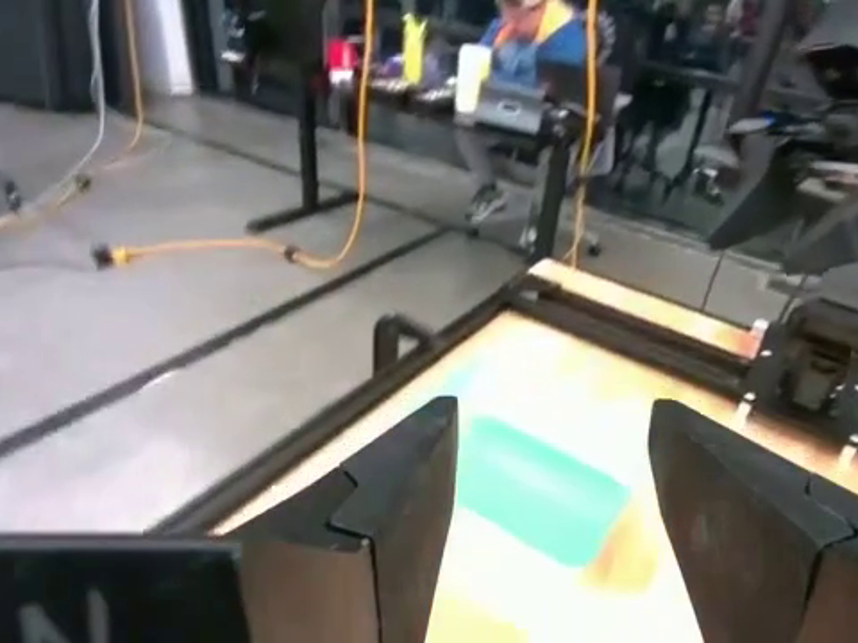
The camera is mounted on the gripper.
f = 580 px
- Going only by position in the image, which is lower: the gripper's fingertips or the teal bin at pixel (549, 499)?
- the teal bin at pixel (549, 499)
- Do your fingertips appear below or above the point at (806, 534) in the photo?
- above
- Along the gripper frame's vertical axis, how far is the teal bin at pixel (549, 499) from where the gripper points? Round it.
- 25 cm down
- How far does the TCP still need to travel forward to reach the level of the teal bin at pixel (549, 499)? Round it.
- approximately 31 cm
